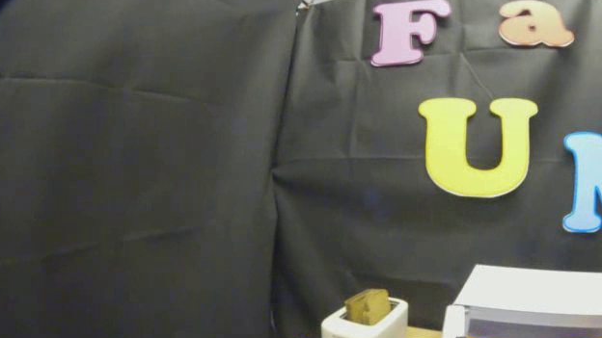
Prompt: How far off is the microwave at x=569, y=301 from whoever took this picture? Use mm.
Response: Roughly 325 millimeters.

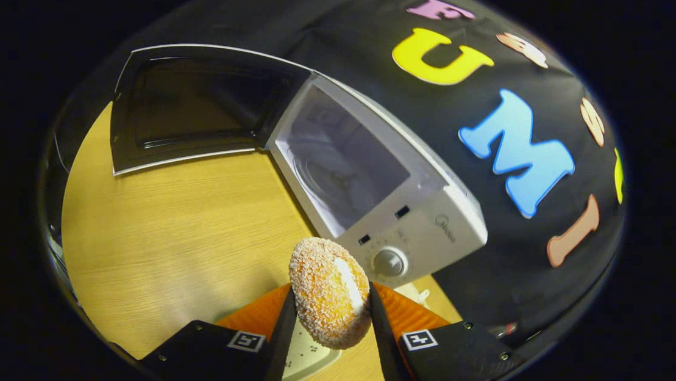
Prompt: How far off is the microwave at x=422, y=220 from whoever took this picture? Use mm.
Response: Roughly 185 millimeters.

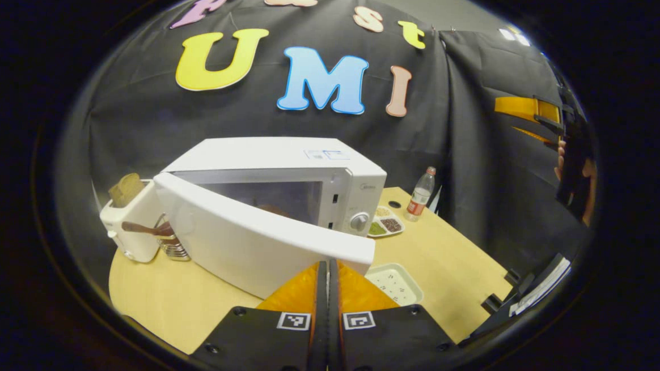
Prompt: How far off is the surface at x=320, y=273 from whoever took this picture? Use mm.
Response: Roughly 118 millimeters.

